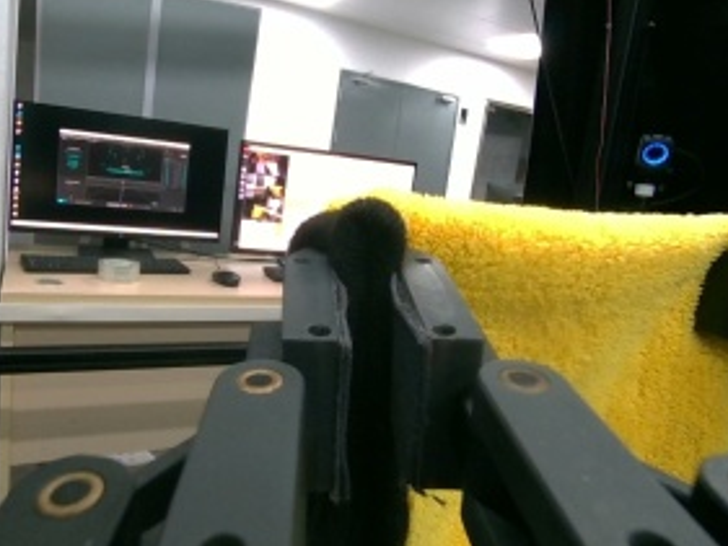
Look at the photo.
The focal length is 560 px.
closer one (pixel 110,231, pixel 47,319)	pixel 47,319
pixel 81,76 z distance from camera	5 ft
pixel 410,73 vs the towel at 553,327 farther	pixel 410,73
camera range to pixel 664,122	5 ft
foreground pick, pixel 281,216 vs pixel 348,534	pixel 348,534
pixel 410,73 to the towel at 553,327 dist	17 ft
